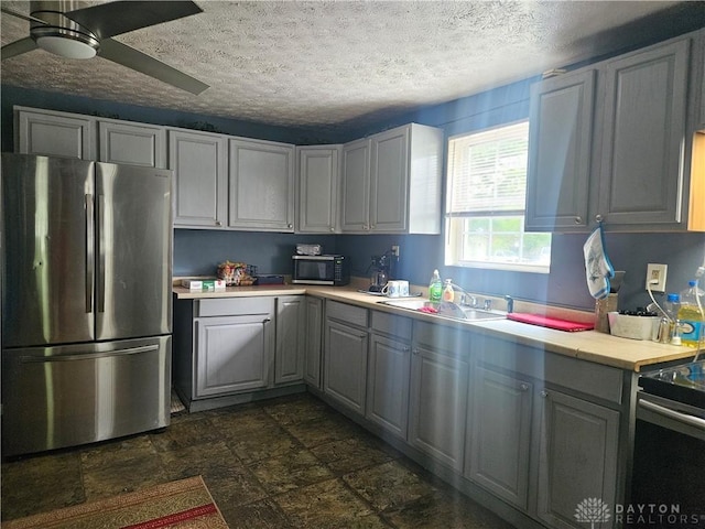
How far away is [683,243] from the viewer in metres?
2.05

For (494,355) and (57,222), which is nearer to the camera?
(494,355)

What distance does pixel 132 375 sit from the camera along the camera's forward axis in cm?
300

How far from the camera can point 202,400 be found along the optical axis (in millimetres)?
3490

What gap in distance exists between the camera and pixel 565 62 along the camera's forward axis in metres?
2.53

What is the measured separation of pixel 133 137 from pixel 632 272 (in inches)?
133

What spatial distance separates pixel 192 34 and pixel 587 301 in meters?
2.48

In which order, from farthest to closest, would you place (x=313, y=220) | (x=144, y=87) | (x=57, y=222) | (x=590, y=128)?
(x=313, y=220)
(x=144, y=87)
(x=57, y=222)
(x=590, y=128)

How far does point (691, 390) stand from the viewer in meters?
1.50

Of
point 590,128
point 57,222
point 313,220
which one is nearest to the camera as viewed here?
point 590,128

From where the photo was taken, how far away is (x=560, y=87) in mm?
2260

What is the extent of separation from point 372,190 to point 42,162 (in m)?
2.19

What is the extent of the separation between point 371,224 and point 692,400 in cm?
250

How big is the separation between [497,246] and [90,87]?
3.05 m

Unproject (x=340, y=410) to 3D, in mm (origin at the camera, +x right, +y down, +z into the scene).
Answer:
(-88, 1109, 3496)

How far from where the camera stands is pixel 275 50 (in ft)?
8.20

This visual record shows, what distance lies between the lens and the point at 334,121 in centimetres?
408

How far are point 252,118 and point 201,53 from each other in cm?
145

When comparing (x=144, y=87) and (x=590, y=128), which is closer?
(x=590, y=128)

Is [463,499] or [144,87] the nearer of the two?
[463,499]

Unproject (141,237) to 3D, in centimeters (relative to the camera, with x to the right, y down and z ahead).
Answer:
(-136, -17, 296)

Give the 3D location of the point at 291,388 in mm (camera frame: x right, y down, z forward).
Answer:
(-519, 1051, 3902)

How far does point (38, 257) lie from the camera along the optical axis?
2.66m
